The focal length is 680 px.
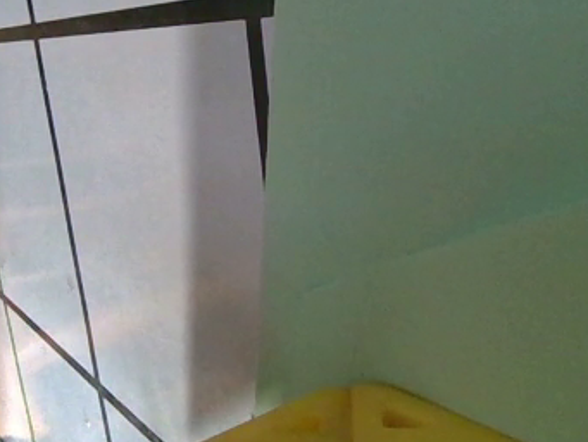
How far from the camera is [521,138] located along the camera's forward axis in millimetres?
65

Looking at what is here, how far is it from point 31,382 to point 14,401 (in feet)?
0.159

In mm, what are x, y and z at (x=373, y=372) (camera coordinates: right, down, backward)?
(11, 21, -94)

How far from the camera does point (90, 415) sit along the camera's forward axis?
217 millimetres

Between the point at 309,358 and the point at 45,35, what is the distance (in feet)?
0.361

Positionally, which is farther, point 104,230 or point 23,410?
point 23,410

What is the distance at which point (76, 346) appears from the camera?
0.211 metres

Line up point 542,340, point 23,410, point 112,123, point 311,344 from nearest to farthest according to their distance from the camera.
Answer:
point 542,340 < point 311,344 < point 112,123 < point 23,410

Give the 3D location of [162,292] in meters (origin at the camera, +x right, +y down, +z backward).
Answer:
(-0.027, 0.015, -0.147)

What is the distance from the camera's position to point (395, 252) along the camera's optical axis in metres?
0.084

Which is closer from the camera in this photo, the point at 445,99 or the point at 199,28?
the point at 445,99

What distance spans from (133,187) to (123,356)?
5.4 centimetres

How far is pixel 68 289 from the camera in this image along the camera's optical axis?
0.203m

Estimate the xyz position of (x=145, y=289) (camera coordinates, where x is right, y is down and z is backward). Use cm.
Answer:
(-3.3, 1.5, -15.4)

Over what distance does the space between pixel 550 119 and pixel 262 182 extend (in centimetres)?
5.2

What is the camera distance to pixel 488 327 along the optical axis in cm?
7.5

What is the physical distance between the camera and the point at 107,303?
0.583ft

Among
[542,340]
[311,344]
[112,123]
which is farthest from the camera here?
[112,123]

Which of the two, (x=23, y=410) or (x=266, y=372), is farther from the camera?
(x=23, y=410)

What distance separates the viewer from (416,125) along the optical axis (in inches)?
2.98

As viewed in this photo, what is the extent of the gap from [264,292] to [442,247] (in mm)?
42

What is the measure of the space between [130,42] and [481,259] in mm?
86

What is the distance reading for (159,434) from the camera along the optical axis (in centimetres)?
17.0
